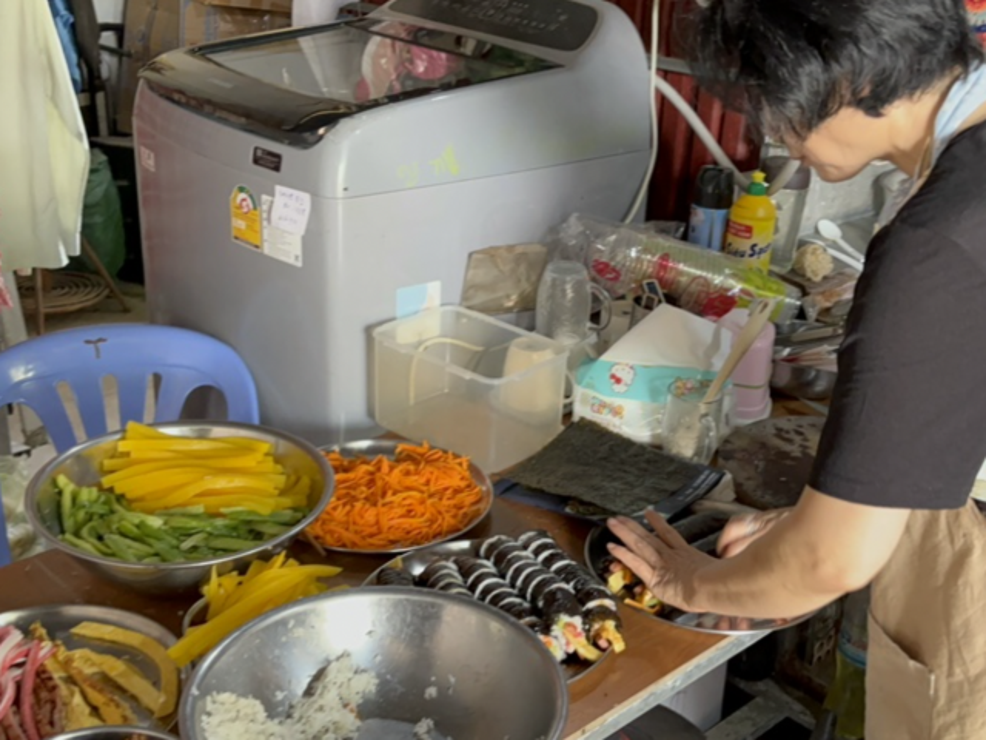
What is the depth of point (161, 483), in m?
1.238
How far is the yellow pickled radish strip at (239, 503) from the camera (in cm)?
122.5
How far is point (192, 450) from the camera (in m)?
1.288
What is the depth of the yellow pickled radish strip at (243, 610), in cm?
105.4
